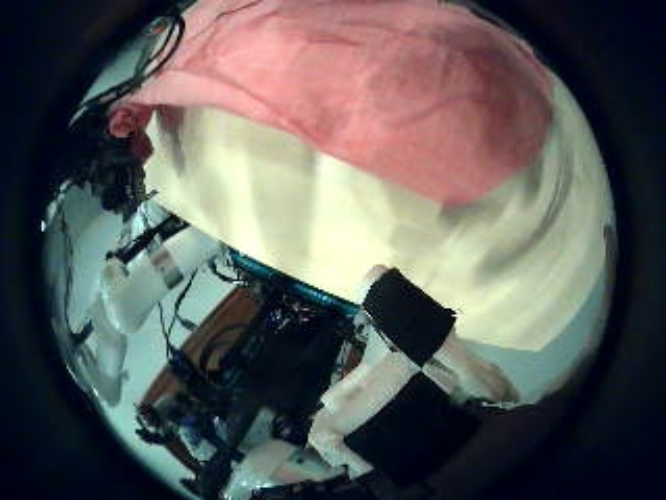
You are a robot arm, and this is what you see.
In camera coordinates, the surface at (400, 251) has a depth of 12.8 cm.
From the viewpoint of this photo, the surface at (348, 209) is 12.7 cm away.
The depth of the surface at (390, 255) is 13.5 cm.
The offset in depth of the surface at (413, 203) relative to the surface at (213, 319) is -106.8 cm.
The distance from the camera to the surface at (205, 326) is 110.3 cm.
